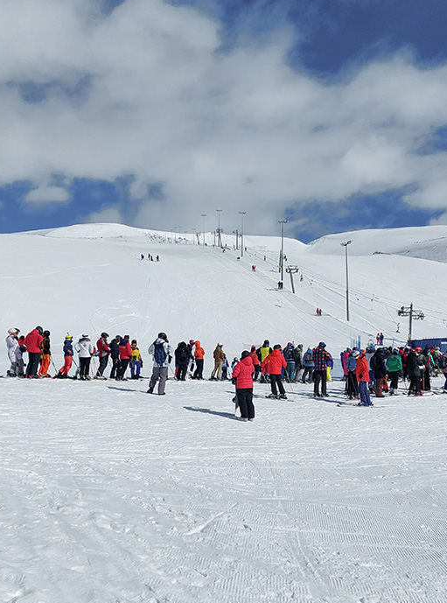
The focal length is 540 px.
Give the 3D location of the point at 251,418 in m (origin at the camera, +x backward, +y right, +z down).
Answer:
(-12.01, 0.63, 2.60)

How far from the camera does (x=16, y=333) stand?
1805 cm

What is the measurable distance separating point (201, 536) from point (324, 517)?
1.53 metres

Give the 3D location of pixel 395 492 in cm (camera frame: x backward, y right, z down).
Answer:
(-710, 229, 254)

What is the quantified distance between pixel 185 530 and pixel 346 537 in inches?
63.9

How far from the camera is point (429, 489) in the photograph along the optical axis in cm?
725

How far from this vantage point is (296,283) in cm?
5655

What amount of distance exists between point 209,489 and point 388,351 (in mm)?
13223

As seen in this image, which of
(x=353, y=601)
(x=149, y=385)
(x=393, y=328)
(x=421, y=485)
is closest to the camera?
(x=353, y=601)

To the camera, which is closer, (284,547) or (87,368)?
(284,547)

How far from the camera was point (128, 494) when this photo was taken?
655 cm

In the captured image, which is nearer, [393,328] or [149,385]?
[149,385]

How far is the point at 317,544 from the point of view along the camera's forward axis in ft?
17.2

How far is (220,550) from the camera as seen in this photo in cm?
497

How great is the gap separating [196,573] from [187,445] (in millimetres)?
4882

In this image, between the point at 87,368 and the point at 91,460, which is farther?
the point at 87,368

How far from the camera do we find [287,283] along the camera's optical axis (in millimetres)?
54961

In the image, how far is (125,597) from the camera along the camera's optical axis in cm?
403

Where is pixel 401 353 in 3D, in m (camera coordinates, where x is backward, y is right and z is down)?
(-19.74, 6.61, 1.93)

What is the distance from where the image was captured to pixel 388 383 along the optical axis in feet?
67.4

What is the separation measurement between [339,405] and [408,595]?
1050 cm

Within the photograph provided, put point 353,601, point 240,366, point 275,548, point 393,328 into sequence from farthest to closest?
point 393,328
point 240,366
point 275,548
point 353,601

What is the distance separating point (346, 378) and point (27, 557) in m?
12.5
